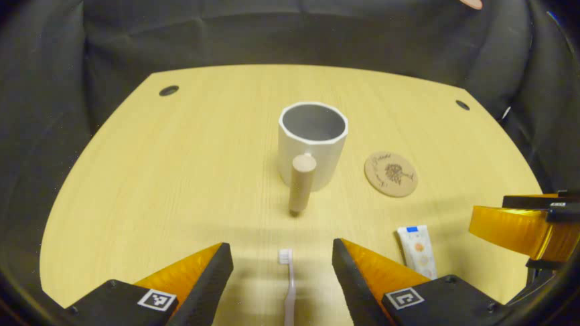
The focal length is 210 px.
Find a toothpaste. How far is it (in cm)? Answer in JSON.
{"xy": [417, 250], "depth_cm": 23.2}
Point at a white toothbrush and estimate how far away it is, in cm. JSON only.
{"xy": [288, 304], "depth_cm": 20.2}
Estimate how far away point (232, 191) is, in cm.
33.0
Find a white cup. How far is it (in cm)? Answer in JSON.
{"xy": [312, 143], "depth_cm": 25.8}
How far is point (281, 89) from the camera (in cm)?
56.4
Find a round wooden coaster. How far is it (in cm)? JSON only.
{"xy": [391, 174], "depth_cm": 35.2}
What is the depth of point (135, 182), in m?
0.329
